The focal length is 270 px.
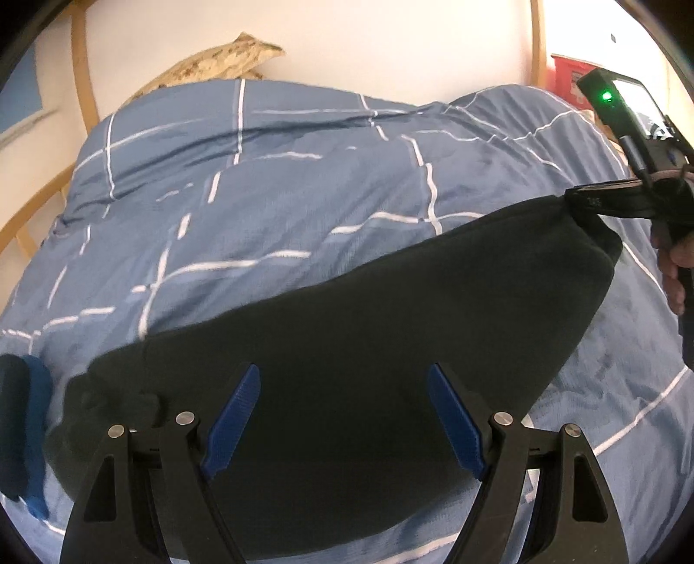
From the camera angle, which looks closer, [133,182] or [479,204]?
[479,204]

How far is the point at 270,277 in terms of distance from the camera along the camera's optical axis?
23.3 centimetres

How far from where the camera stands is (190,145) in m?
0.428

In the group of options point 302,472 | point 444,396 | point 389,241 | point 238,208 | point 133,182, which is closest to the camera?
point 444,396

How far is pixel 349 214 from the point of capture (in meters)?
0.268

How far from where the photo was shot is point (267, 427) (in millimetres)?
129

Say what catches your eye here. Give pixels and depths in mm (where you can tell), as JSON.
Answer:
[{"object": "black pants", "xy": [347, 330], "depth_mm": 164}, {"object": "blue checked duvet", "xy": [260, 195], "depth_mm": 289}, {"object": "patterned pillow", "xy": [217, 61]}]

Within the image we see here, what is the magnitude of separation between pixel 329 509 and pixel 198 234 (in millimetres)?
275

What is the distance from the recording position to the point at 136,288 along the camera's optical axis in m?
0.218

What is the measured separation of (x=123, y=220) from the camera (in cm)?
33.9

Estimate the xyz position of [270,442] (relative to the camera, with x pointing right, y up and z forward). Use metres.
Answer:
(-0.039, -0.079, 0.124)

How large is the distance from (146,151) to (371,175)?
494 millimetres

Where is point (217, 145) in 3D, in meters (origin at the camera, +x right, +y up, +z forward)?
(-0.266, 0.314, 0.454)

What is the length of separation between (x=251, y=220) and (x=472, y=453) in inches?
10.58

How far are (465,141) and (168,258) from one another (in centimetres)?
53.9

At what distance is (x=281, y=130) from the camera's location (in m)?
0.497

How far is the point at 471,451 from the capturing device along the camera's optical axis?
0.214 ft

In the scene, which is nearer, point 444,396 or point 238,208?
point 444,396
